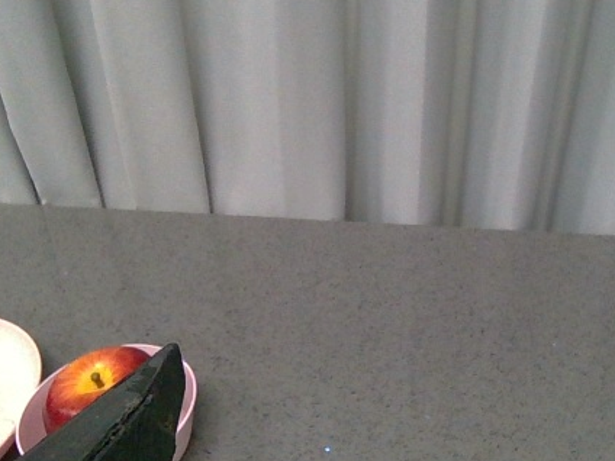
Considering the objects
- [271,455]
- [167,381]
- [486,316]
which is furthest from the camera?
[486,316]

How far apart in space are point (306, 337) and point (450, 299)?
15.3 cm

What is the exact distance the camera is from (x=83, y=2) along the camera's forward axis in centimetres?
65.2

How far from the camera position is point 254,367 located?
20.29 inches

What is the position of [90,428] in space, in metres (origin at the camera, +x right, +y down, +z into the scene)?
(-0.028, 0.026, 0.079)

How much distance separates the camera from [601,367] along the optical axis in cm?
48.6

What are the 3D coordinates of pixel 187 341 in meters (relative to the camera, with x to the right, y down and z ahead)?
(-0.110, 0.103, 0.551)

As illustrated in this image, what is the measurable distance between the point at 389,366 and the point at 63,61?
514mm

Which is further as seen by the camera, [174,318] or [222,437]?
[174,318]

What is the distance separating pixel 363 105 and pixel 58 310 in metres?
0.40

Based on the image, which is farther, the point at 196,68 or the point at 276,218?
the point at 276,218

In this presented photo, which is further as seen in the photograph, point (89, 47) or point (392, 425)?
point (89, 47)

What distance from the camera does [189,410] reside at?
418 mm

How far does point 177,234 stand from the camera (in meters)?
0.72

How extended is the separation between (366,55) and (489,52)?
0.14m

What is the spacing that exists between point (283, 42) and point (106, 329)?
344 mm

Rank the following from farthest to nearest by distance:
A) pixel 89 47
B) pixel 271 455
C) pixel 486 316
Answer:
pixel 89 47
pixel 486 316
pixel 271 455

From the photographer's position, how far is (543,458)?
41.1 centimetres

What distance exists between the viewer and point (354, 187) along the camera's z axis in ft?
2.44

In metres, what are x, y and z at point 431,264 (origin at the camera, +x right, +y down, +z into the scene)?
(0.140, 0.038, 0.640)

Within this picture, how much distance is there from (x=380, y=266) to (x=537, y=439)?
0.26m

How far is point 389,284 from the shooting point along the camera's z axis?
60.9 centimetres

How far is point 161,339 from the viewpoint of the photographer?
55.5cm
